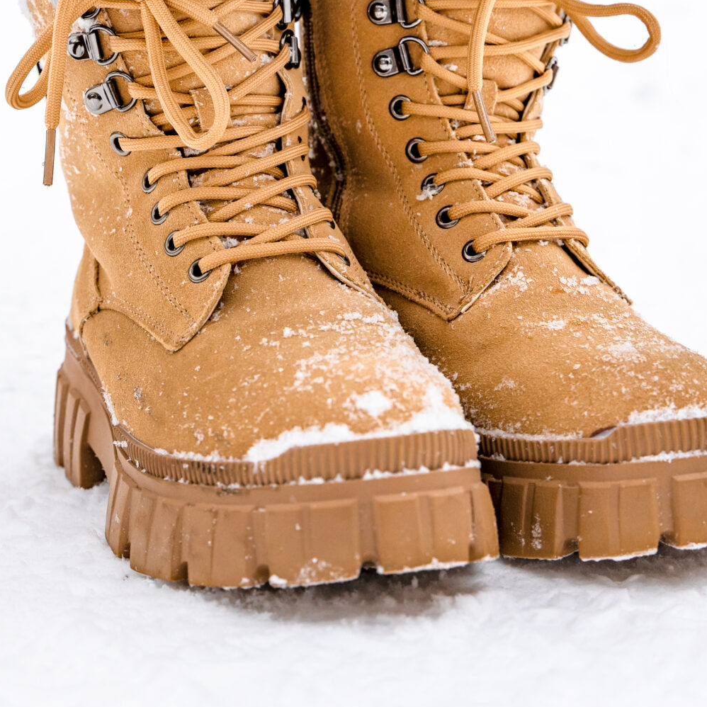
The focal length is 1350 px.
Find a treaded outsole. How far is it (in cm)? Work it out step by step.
Location: (268, 513)
Edge pixels: (69, 480), (494, 552)
Apparent size = √((494 - 69)² + (552 - 480)²) = 431 px
Real size ≈ 11.5 cm
Distance from the camera = focal length · real size / apparent size = 1350 · 11.5 / 431 = 36.0 cm
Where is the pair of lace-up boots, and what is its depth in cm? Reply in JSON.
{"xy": [351, 253], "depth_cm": 44.0}
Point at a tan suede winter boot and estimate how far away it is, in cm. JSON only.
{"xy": [223, 271], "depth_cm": 41.6}
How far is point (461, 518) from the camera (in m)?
0.361
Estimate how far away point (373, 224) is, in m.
0.464
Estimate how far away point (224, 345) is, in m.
0.402
